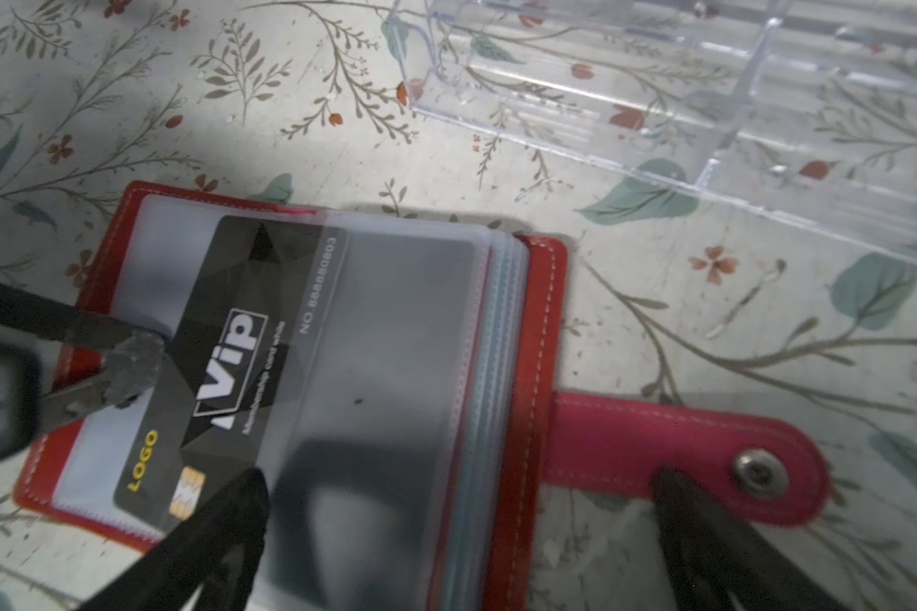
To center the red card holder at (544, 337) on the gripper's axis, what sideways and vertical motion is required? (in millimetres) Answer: Move the gripper 20 mm right and 23 mm up.
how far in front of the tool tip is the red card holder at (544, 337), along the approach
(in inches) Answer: Close to 1.1 in.
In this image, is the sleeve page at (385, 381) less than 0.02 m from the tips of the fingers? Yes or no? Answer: No.
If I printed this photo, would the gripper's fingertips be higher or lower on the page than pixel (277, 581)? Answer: In the photo, the gripper's fingertips appear higher than pixel (277, 581).
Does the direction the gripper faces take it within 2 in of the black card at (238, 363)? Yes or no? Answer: No.
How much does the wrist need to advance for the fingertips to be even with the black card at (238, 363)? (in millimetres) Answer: Estimated 25 mm.
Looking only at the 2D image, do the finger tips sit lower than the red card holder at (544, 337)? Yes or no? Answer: Yes.
